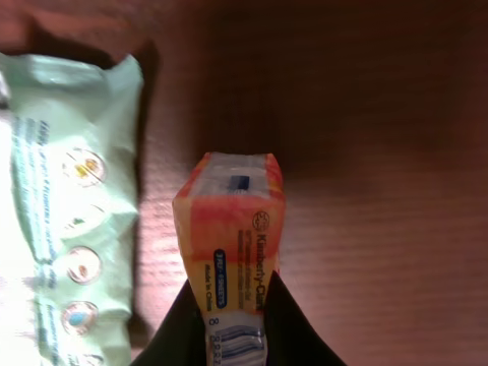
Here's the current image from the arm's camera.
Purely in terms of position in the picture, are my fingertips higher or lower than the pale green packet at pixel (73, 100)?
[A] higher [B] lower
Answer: [B]
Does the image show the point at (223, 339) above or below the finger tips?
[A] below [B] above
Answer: [A]
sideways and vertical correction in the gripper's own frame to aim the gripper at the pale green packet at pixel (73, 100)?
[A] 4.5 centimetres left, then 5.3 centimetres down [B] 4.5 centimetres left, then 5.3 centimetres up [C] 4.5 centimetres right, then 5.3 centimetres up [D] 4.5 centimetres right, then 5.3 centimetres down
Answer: [B]
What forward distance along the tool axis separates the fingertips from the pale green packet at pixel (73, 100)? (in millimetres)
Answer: 26 millimetres
